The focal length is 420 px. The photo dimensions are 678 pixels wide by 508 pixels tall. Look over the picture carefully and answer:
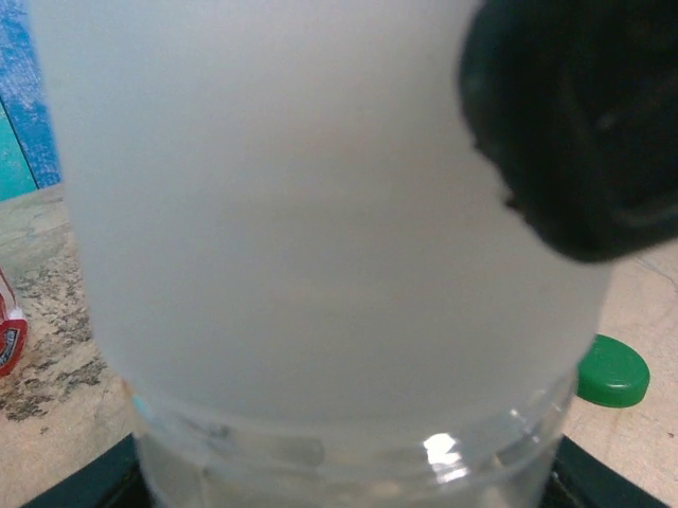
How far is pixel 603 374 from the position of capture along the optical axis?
0.626 feet

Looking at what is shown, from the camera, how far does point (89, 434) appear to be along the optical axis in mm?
181

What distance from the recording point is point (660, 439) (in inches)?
6.72

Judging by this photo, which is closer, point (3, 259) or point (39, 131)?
point (3, 259)

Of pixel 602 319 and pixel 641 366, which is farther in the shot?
pixel 602 319

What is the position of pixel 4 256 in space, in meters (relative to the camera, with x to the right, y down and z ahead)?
(-0.272, 0.002, 0.330)

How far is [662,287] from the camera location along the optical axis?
268 millimetres

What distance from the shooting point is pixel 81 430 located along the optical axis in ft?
0.60

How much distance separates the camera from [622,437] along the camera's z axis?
0.565ft

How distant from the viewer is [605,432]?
0.17 metres

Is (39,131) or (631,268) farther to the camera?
(39,131)

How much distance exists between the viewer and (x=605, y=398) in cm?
18.6

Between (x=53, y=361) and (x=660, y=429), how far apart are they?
0.976ft

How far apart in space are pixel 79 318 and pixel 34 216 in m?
0.22

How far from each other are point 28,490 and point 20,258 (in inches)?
9.11

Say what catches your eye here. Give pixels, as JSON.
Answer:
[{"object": "short bottle", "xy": [350, 466]}]

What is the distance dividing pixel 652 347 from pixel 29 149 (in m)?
0.61

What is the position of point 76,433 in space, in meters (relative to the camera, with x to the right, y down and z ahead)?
(-0.117, 0.079, 0.181)
